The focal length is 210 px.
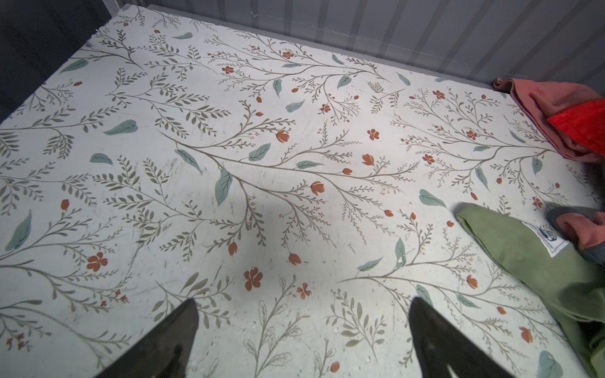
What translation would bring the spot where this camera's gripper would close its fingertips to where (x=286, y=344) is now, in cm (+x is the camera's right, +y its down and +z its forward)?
(-1.2, 6.3, 7.2)

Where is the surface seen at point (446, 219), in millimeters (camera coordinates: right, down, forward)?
(158, 31, 233)

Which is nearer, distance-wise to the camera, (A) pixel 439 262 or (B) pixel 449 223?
(A) pixel 439 262

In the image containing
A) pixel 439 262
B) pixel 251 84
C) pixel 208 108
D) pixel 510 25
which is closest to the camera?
pixel 439 262

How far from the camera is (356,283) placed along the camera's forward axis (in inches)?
7.56

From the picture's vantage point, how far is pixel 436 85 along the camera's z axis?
33.3 cm

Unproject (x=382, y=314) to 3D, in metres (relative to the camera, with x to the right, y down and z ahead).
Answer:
(0.069, 0.102, 0.184)

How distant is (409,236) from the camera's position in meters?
0.22

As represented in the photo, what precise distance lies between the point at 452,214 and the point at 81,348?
1.127 feet

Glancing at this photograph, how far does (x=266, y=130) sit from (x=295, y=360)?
0.21 metres

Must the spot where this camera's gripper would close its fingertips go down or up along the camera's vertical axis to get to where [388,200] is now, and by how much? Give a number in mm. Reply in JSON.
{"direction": "up", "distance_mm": 39}

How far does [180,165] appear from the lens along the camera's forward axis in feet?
0.72

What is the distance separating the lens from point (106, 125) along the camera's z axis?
9.01 inches

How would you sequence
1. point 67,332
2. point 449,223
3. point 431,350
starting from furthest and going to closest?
point 449,223, point 67,332, point 431,350

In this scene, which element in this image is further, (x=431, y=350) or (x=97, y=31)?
(x=97, y=31)

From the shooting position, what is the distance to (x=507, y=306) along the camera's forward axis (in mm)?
200

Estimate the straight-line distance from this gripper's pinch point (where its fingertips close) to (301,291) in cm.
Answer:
9.5

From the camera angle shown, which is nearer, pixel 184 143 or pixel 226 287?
pixel 226 287

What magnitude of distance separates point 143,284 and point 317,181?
17.6cm

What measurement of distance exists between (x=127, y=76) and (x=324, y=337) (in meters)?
0.35

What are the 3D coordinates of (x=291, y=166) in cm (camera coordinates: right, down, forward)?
(-1.3, -2.4, 23.6)

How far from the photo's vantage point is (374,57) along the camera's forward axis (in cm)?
37.5

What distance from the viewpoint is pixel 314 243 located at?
20.3 cm

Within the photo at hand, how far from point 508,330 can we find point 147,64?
0.48 m

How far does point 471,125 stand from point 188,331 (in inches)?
15.25

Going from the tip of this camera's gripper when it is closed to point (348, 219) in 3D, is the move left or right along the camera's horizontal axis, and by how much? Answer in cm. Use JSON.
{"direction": "right", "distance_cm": 4.8}

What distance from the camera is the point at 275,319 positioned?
17.2cm
